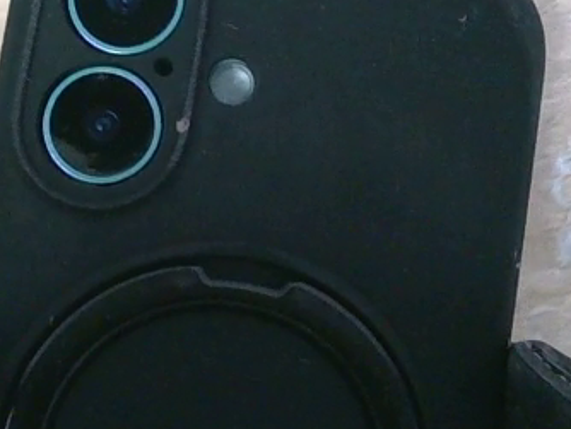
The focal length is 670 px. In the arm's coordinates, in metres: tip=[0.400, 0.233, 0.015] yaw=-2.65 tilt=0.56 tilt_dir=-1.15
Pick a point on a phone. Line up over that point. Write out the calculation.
Phone: at (229, 337)
Where the gripper would land: (216, 379)
Error right in the image ≈ 0.002 m
Error up in the image ≈ 0.007 m
Image right, in the arm's axes = (cos(yaw), sin(yaw)) = (cos(-2.65), sin(-2.65)) = (-0.882, -0.472)
Image up, in the arm's axes = (-sin(yaw), cos(yaw)) = (0.472, -0.882)
Move = error right × image right + error up × image up = 0.002 × (-0.882, -0.472) + 0.007 × (0.472, -0.882) = (0.002, -0.007) m
New position = tip + move = (0.400, 0.233) + (0.002, -0.007) = (0.402, 0.226) m
Length of the move = √(0.002² + (-0.007)²) = 0.007 m
Already lined up (within 0.02 m)? 0.007 < 0.02, so yes
